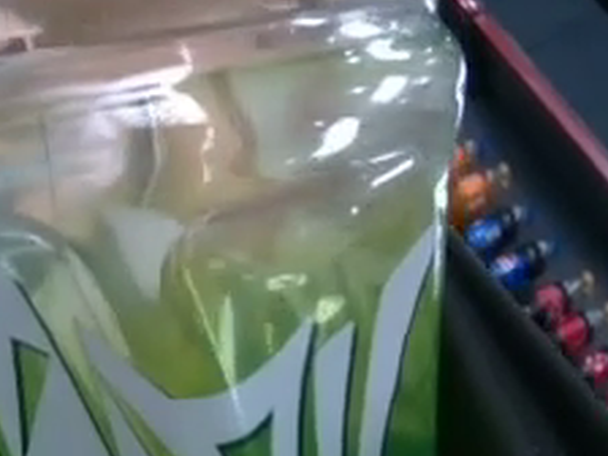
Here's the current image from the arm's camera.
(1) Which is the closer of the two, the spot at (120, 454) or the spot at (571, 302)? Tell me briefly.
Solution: The spot at (120, 454), I think.
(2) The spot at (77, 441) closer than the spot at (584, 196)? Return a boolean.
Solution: true
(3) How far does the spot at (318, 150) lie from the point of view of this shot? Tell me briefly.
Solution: 3.3 inches from the camera.
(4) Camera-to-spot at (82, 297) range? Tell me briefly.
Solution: That's 3.0 inches.
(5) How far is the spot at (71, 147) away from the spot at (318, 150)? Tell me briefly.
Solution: Estimated: 0.9 inches.
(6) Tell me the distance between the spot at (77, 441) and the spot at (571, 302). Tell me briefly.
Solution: Roughly 92.9 inches in a straight line.
